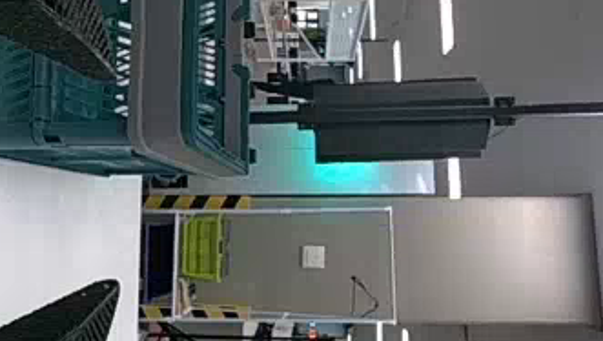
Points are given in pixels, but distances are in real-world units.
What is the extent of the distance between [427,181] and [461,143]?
0.68 meters

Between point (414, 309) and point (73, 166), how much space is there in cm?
208.1

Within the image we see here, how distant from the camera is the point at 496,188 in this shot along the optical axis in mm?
3300

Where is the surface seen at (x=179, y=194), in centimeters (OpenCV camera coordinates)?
(-75.3, 14.6, 238.8)

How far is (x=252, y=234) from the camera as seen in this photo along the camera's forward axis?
234.8cm

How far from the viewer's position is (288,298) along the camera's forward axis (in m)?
2.27

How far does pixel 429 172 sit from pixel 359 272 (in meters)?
0.71

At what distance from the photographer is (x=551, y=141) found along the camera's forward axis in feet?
8.77

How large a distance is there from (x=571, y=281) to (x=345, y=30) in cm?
184.8

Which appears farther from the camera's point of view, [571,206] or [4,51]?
[571,206]

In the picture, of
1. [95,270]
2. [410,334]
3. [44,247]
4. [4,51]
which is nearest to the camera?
[4,51]

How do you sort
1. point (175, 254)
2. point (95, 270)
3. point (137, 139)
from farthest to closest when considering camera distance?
1. point (175, 254)
2. point (95, 270)
3. point (137, 139)

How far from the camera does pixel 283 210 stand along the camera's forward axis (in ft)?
7.03

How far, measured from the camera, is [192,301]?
7.176ft

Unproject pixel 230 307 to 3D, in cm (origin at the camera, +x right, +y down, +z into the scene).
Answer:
(-40.7, 77.9, 221.3)

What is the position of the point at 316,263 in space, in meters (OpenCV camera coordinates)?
(0.080, 0.540, 2.295)

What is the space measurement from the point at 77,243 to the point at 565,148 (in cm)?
277.5

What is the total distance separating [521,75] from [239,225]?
2354mm

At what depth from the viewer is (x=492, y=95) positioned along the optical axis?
3.44 metres

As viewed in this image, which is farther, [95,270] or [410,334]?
[410,334]

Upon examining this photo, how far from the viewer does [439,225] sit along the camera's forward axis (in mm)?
2298

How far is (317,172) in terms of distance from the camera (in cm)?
239.0

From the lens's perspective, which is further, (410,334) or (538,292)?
(410,334)
